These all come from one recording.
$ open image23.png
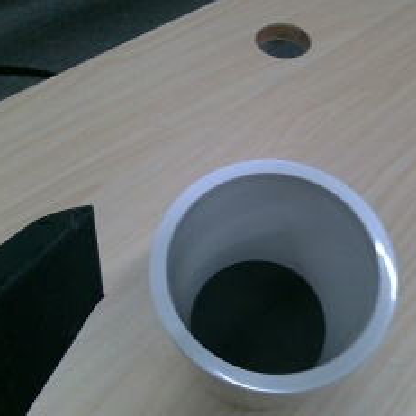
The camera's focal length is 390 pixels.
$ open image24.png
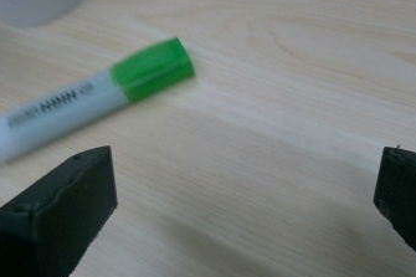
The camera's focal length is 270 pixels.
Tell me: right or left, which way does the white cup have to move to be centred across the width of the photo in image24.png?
right
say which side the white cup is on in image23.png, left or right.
right
